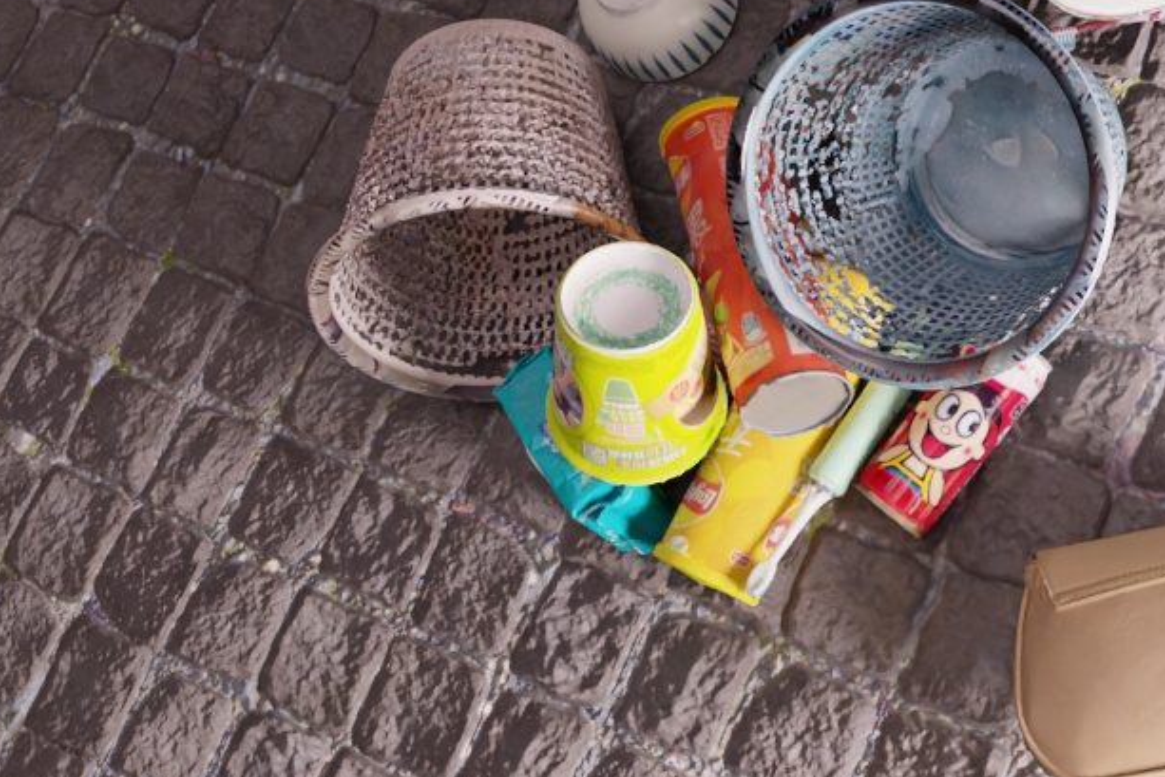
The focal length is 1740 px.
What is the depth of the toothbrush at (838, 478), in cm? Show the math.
Edges: (894, 382), (744, 597)
True size across the view ≈ 16.1 cm
Size in the image = √((894 − 744)² + (597 − 382)²) = 262 px
Distance = focal length × true size / size in the image = 1740 × 16.1 / 262 = 106.9 cm
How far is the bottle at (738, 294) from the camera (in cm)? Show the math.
Edges: (683, 178), (750, 401)
True size across the view ≈ 15.3 cm
Size in the image = √((750 − 683)² + (401 − 178)²) = 233 px
Distance = focal length × true size / size in the image = 1740 × 15.3 / 233 = 114.3 cm
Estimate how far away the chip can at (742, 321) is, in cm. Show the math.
Edges: (679, 109), (815, 429)
True size across the view ≈ 21.3 cm
Size in the image = √((815 − 679)² + (429 − 109)²) = 348 px
Distance = focal length × true size / size in the image = 1740 × 21.3 / 348 = 106.5 cm
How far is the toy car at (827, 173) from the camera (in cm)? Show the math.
Edges: (832, 112), (832, 252)
True size across the view ≈ 9.4 cm
Size in the image = 252 − 112 = 140 px
Distance = focal length × true size / size in the image = 1740 × 9.4 / 140 = 116.8 cm
